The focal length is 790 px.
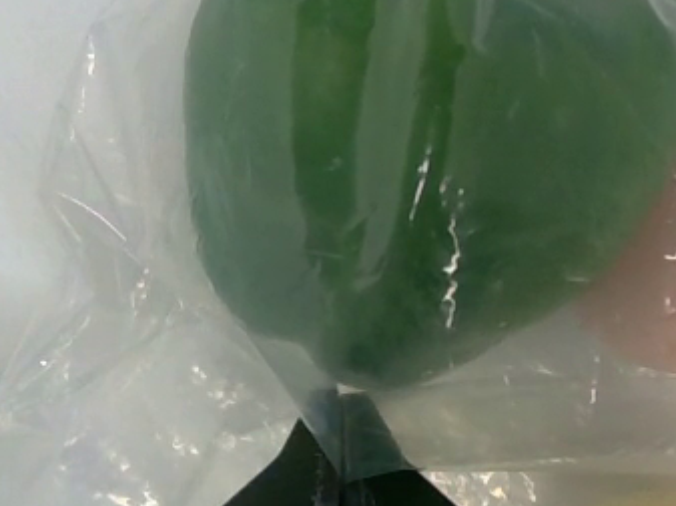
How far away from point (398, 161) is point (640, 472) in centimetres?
10.5

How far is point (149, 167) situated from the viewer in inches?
8.00

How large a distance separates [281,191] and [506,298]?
42 mm

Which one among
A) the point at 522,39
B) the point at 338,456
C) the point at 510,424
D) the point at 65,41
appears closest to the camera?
the point at 338,456

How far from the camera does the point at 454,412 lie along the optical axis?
0.602 feet

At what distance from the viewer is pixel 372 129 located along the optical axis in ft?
0.403

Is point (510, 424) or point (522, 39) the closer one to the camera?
point (522, 39)

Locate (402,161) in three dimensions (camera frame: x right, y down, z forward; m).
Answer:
(0.010, -0.014, 0.123)

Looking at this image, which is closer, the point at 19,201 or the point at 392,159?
the point at 392,159

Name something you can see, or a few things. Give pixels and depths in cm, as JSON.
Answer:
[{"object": "green pepper", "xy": [434, 123], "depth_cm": 12.3}]

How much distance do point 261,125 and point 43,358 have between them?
0.421 ft

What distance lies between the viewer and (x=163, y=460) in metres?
0.215

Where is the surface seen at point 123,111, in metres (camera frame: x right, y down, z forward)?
(-0.055, -0.036, 0.203)

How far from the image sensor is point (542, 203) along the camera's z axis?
5.07 inches

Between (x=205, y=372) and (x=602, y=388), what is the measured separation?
10.1cm

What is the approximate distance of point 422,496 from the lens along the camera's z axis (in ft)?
0.304

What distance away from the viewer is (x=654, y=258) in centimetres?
16.9

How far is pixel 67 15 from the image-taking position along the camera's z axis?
0.204 metres
